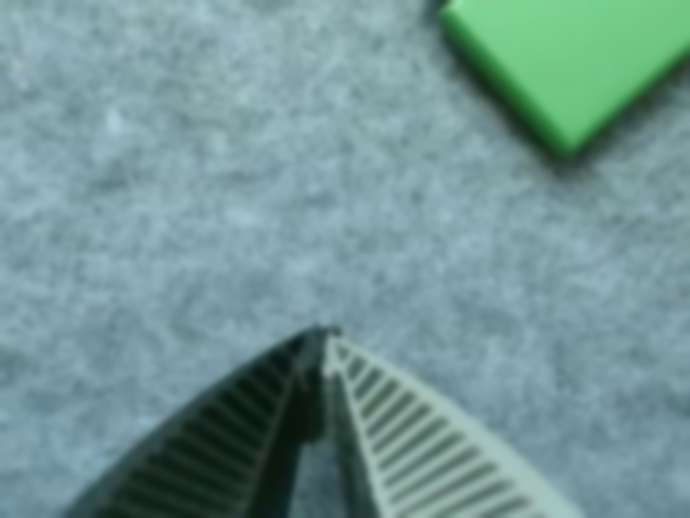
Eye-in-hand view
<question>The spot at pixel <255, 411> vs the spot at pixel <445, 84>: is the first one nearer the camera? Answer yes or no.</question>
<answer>Yes</answer>
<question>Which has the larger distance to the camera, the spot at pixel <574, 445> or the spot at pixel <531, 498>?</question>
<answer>The spot at pixel <574, 445></answer>
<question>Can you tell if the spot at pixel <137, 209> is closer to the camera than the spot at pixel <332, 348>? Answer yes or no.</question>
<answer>No</answer>
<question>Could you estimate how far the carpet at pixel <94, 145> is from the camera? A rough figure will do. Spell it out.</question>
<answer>Fourteen centimetres</answer>
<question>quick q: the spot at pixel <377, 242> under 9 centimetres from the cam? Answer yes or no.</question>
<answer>No</answer>
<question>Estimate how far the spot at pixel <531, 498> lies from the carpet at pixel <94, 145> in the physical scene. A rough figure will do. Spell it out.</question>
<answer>Ten centimetres</answer>
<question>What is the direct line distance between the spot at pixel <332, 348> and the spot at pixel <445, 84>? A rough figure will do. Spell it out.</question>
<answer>Six centimetres</answer>
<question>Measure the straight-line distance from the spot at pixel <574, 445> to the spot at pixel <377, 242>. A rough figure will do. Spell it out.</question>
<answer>Five centimetres</answer>
